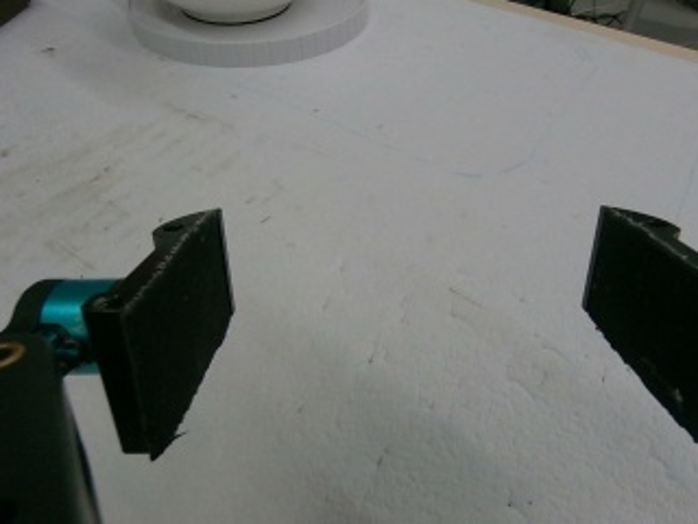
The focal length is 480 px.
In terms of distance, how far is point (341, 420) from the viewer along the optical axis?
144 millimetres

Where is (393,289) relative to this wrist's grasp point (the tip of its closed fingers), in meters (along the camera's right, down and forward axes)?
(0.003, 0.004, 0.065)

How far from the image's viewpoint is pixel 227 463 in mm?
136

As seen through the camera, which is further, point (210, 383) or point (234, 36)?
point (234, 36)

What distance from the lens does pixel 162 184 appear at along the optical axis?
0.219 m

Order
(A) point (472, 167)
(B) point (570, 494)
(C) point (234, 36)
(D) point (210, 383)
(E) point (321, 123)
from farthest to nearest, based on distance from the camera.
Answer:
(C) point (234, 36), (E) point (321, 123), (A) point (472, 167), (D) point (210, 383), (B) point (570, 494)

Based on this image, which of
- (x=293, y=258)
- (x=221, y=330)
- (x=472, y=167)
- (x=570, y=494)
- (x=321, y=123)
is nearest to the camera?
(x=221, y=330)

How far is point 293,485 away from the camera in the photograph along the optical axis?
132 mm

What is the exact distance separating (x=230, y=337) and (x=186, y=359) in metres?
0.078

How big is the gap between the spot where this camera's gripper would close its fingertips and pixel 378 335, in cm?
5.5

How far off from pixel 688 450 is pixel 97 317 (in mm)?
159

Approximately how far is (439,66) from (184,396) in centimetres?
26.8

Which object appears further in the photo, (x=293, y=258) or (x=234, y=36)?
(x=234, y=36)

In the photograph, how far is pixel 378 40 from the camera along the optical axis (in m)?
0.318

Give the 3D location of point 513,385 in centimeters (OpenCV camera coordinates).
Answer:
(5.3, 4.0, 15.0)

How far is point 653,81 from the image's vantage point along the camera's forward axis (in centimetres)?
28.0

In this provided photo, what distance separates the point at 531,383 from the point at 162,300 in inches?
4.68

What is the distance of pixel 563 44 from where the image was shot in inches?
12.38

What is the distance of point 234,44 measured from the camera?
28.6cm

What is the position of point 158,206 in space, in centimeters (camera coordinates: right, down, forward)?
(-8.3, -2.4, 21.0)

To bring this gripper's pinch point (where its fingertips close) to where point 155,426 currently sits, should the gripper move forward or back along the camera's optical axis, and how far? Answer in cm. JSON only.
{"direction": "back", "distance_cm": 3.5}

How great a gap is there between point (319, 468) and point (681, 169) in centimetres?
21.9

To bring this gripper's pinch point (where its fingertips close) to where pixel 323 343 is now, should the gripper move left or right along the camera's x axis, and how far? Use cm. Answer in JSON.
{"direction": "left", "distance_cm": 2.2}

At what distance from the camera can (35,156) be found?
0.234m

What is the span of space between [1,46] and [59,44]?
3.6 centimetres

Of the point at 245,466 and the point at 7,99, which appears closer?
the point at 245,466

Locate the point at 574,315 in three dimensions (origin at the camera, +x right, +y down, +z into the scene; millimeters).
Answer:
(82, 19, 168)
